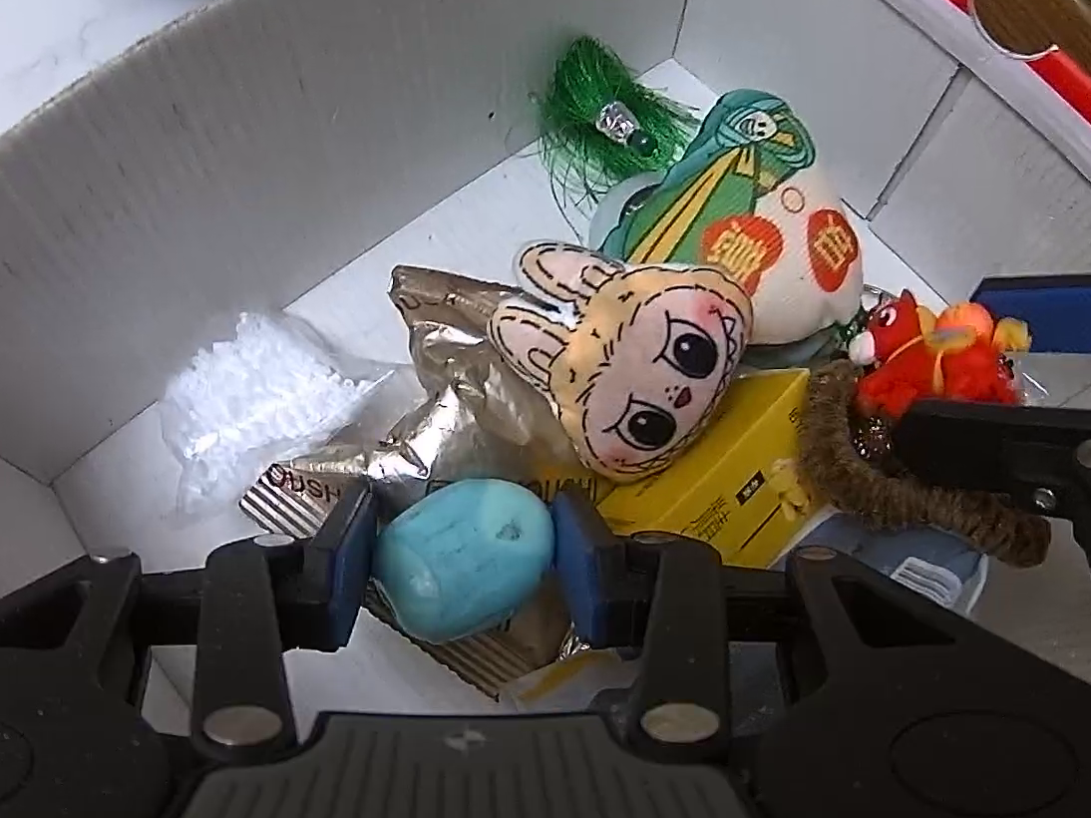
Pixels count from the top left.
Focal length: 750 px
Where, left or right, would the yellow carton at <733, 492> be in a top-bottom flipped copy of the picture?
Right.
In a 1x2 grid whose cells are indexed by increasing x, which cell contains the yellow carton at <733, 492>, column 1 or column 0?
Column 1.
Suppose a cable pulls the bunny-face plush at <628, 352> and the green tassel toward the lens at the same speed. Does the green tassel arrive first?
No.
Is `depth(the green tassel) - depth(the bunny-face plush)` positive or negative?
Positive.
